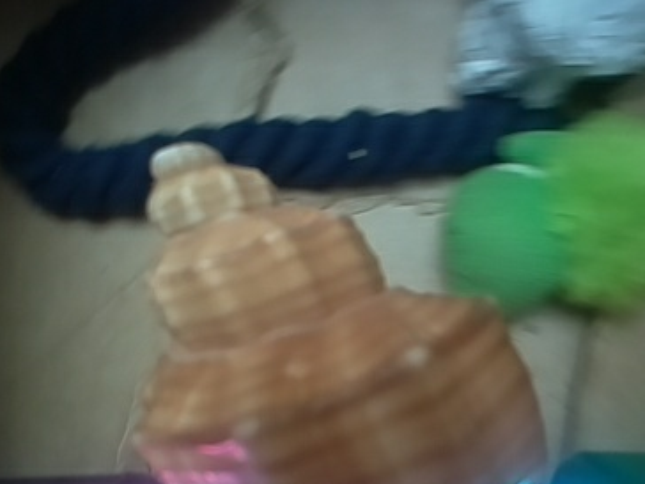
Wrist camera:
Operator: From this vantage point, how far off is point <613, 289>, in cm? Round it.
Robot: 13 centimeters
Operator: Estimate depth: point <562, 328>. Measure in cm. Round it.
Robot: 15 centimeters
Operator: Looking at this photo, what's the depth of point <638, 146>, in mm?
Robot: 122 millimeters
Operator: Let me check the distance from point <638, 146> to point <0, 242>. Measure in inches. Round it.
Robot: 6 inches
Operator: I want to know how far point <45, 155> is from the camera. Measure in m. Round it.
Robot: 0.16 meters
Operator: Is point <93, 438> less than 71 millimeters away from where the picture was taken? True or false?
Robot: False
